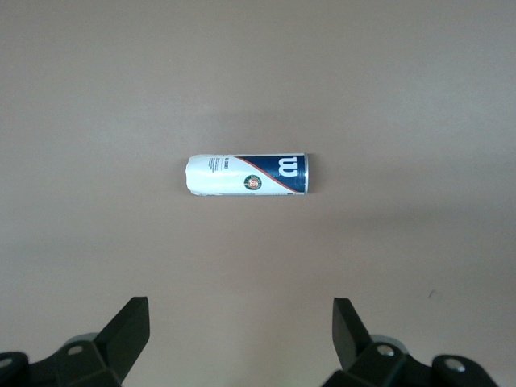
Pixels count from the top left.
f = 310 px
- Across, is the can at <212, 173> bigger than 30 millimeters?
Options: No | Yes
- Yes
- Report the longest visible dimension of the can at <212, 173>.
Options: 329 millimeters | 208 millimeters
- 208 millimeters
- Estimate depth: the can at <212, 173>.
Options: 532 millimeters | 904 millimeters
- 532 millimeters
